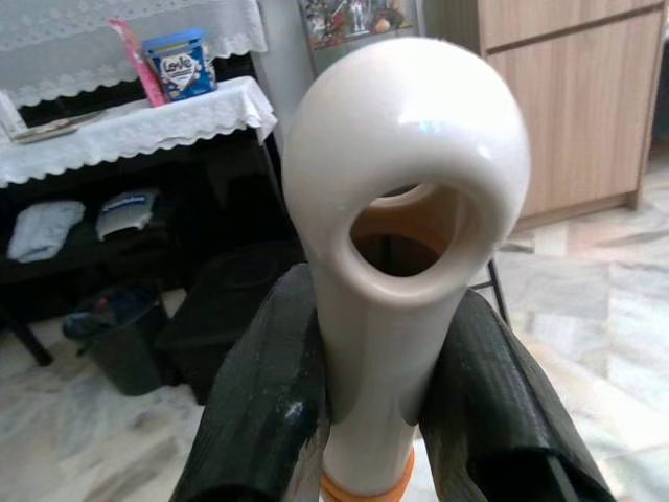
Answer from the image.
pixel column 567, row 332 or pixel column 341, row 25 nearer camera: Pixel column 567, row 332
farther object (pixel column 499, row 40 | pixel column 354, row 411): Pixel column 499, row 40
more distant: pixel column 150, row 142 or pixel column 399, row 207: Pixel column 150, row 142
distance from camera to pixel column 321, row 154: 7.1 cm
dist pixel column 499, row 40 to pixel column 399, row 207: 140.7 cm
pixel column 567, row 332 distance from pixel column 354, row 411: 121.7 cm
